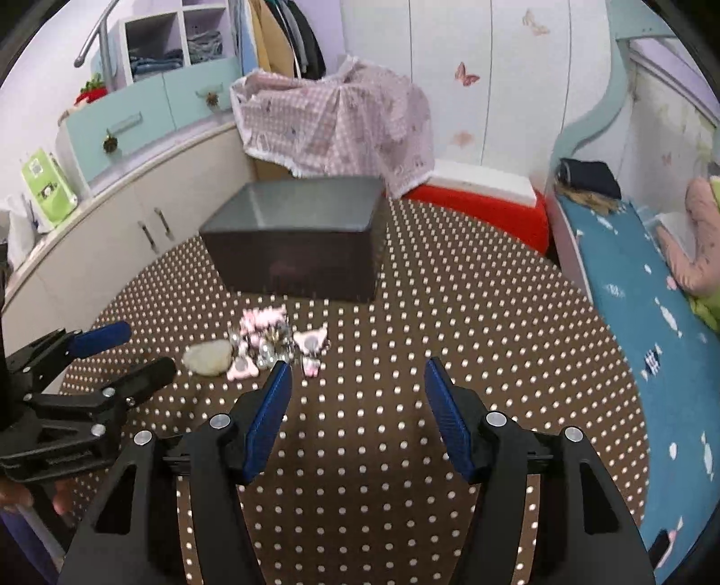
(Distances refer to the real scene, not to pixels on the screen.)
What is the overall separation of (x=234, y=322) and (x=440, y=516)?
0.674 feet

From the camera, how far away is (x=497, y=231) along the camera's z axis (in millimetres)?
275

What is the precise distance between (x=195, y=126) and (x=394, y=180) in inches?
32.37

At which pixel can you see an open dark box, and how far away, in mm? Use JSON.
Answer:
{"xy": [297, 252], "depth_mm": 194}

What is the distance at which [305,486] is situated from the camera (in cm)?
12.8

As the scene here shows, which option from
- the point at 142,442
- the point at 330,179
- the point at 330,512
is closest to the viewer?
the point at 142,442

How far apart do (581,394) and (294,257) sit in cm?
23.5

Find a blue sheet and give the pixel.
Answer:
[639,315]

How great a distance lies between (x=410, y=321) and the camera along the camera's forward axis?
20.3 centimetres

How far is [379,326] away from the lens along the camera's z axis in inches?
7.96

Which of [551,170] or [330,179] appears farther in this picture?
[551,170]

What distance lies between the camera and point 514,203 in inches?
40.65

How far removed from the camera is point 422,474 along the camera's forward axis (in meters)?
0.128

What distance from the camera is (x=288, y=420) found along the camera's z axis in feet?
0.515

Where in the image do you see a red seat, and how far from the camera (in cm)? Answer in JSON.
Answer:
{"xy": [486, 212], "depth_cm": 110.1}

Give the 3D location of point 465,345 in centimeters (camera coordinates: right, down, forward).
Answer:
(7.8, 3.2, 18.3)

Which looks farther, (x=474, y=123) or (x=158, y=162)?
(x=474, y=123)

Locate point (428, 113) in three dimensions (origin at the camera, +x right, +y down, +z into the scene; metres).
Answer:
(0.357, -0.896, 1.087)

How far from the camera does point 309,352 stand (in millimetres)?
184

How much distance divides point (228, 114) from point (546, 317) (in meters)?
1.216
